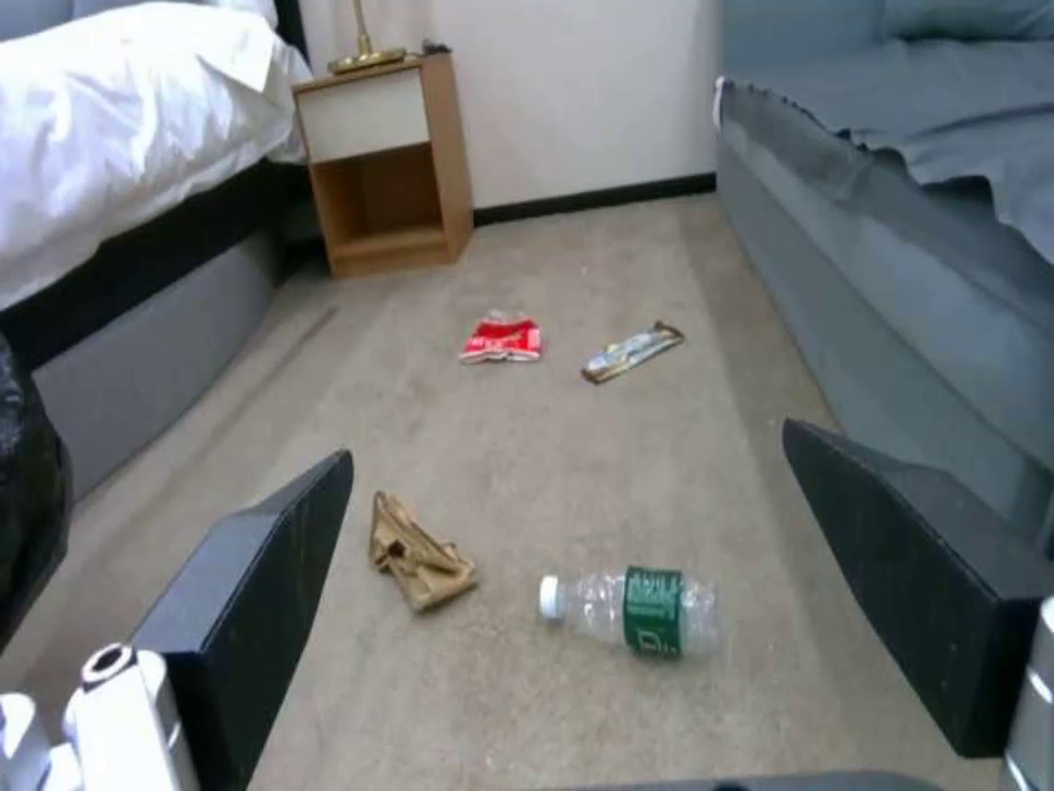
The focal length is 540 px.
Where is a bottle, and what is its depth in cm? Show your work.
Pixel: (657, 611)
Endpoints: (539, 600), (716, 618)
Size in the image = √((716 - 539)² + (618 - 600)²) = 178 px
True size ≈ 17.5 cm
Distance = focal length · true size / size in the image = 540 · 17.5 / 178 = 53.1 cm
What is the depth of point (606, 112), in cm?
173.7
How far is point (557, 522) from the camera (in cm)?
70.5
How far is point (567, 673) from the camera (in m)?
0.536
